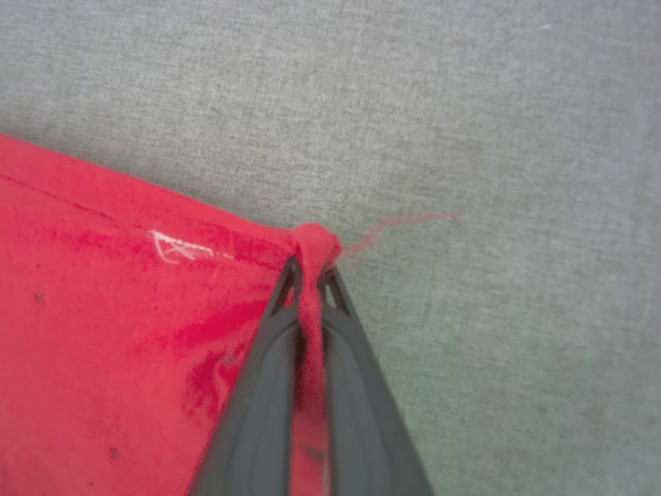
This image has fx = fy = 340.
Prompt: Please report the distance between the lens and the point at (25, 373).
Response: 11.3 cm.

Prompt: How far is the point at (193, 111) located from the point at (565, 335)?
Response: 15.3 cm.

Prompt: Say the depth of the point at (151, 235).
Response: 11.1 cm.

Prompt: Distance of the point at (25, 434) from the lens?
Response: 11.3 cm.

